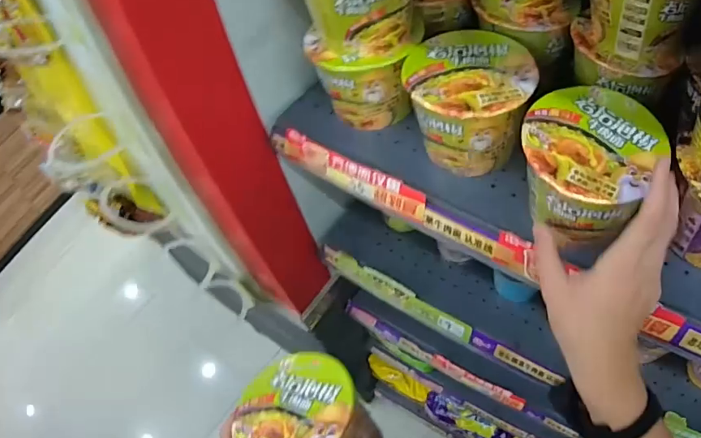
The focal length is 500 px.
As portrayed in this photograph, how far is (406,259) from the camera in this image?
31.17 inches

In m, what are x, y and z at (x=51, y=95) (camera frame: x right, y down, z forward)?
(-0.620, -0.223, 0.863)

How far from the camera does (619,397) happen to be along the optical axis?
0.335 metres

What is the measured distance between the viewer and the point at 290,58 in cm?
59.5

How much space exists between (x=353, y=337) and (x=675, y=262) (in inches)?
37.26

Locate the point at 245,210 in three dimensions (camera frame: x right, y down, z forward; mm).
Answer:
(-141, -9, 660)

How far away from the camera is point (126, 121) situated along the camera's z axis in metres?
0.657

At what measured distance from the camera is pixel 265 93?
1.983ft

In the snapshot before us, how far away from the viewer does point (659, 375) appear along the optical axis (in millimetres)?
593

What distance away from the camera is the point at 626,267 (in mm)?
331

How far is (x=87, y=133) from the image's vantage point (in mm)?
882

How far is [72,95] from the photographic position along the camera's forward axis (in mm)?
795

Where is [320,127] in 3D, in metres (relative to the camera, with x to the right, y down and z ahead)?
(-0.039, -0.113, 0.615)
